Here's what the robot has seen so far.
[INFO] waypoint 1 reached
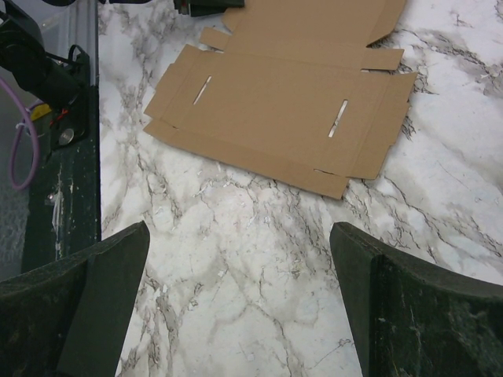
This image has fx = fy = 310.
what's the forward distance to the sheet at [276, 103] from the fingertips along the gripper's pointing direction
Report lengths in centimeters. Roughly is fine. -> Approx. 24 cm.
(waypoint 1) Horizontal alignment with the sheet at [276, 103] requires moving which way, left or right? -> My answer: right.
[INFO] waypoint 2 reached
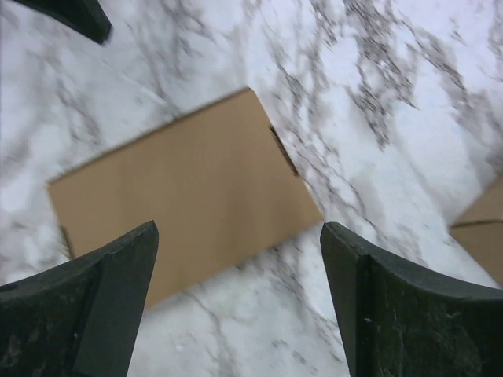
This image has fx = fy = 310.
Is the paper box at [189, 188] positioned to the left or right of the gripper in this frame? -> My answer: left.
